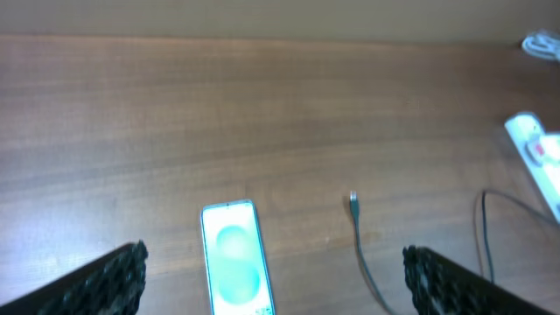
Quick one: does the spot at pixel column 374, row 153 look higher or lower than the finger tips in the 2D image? higher
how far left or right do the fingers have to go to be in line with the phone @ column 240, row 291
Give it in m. 0.047 metres to the left
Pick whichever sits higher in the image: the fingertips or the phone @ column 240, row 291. the fingertips
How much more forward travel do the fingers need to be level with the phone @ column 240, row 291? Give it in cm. approx. 15.8 centimetres
